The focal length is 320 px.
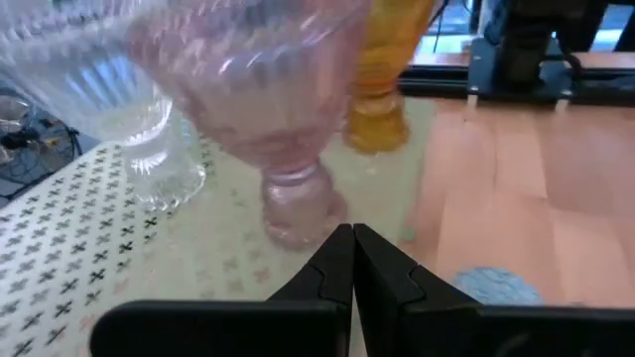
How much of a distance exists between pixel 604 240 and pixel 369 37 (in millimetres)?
276

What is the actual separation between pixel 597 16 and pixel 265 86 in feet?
2.872

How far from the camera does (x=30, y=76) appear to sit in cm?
9.9

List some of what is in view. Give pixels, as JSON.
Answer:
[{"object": "clear glass holder", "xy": [139, 109]}, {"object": "amber glass holder", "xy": [382, 89]}]

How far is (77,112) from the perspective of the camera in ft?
0.377

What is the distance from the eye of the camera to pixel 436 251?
28.2 centimetres

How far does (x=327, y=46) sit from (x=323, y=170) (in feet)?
0.190

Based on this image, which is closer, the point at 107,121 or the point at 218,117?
the point at 218,117

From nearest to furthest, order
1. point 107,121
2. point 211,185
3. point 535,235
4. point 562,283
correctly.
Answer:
point 107,121, point 211,185, point 562,283, point 535,235

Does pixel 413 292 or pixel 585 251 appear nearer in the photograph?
pixel 413 292

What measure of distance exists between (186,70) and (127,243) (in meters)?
0.105

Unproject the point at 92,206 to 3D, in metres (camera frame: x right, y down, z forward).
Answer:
(-0.125, 0.014, 0.174)

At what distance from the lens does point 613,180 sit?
1.028 feet

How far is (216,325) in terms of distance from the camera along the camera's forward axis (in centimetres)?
3.5

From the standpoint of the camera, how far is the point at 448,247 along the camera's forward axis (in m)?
0.283

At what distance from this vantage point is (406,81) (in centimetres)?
49.4

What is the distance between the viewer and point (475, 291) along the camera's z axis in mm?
207

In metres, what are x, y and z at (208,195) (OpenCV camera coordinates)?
(-0.059, 0.007, 0.169)
